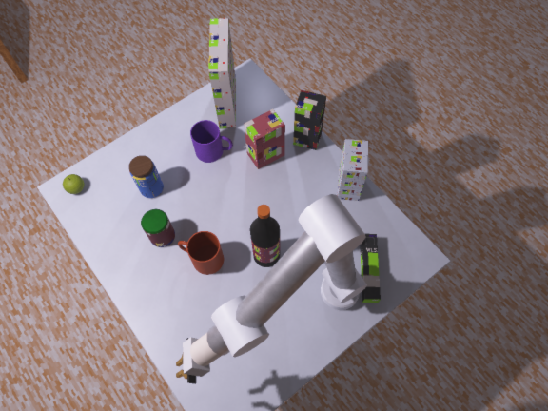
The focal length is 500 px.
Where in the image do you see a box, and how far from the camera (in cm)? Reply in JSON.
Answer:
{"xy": [370, 268], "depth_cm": 137.5}

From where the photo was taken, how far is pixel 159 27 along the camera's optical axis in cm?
272.2

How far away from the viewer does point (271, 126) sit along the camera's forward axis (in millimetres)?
1428

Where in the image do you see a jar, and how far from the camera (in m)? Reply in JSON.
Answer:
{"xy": [146, 176], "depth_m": 1.405}

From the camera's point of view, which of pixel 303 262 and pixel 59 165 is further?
pixel 59 165

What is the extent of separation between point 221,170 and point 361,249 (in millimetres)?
490

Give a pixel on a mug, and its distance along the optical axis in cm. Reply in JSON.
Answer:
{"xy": [204, 250], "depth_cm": 143.9}

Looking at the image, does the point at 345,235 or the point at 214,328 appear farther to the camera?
the point at 214,328

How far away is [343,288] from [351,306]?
147 mm

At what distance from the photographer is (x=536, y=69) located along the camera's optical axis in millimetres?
2572

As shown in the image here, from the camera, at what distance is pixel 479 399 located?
189.1 centimetres

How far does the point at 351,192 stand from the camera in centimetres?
146.4

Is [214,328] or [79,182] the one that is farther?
[79,182]

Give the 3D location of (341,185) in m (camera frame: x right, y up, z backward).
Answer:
(0.191, 0.058, -1.430)

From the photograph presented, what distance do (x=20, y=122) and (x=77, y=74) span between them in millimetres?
371

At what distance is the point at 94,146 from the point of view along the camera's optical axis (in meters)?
2.399

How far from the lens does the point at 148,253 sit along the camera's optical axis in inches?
56.75

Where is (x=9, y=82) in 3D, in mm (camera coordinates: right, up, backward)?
(-1339, 625, -2569)

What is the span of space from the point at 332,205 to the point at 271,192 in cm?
68.4

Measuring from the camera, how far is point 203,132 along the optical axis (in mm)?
1564
